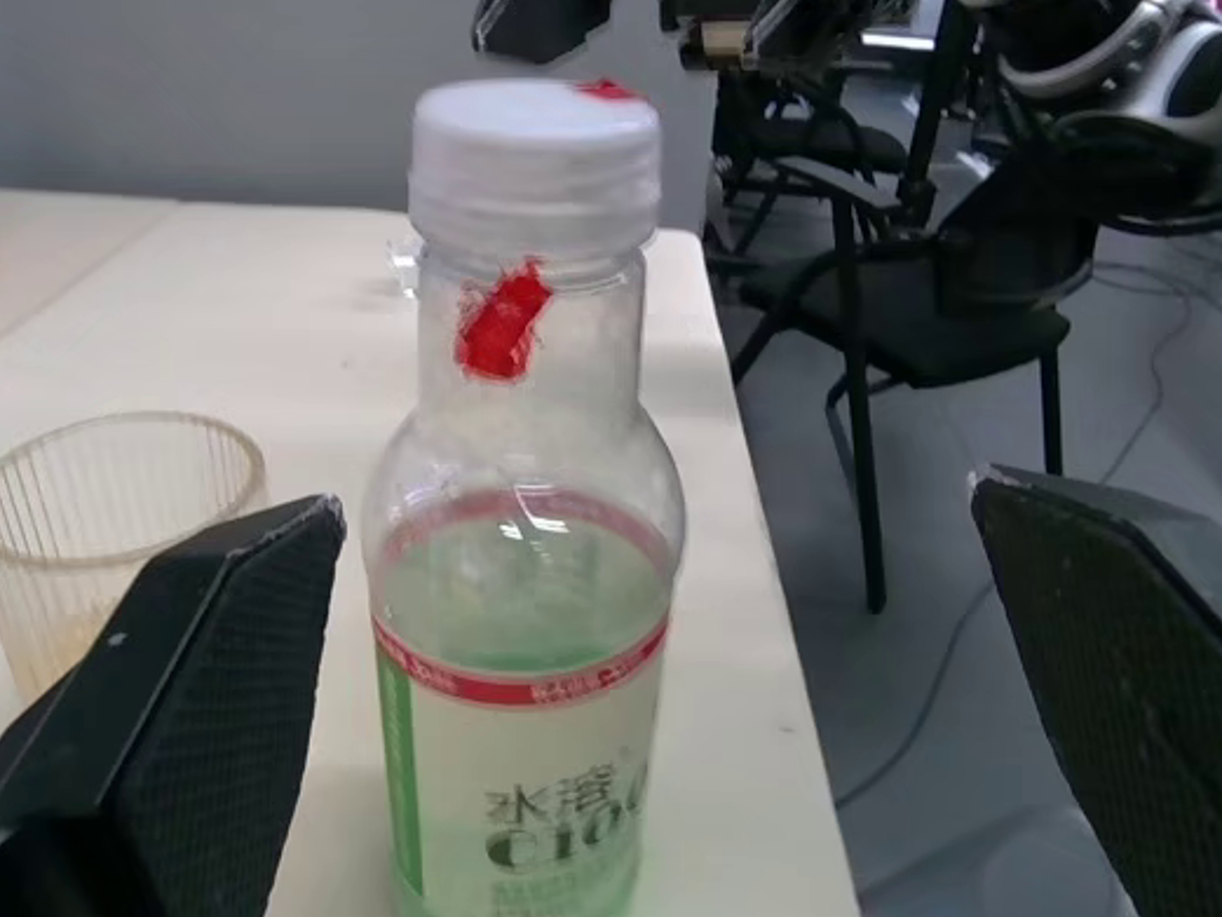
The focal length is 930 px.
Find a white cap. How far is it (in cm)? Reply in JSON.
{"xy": [528, 167], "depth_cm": 13.5}
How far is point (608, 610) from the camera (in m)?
0.172
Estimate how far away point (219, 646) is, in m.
0.068
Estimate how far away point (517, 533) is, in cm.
17.0
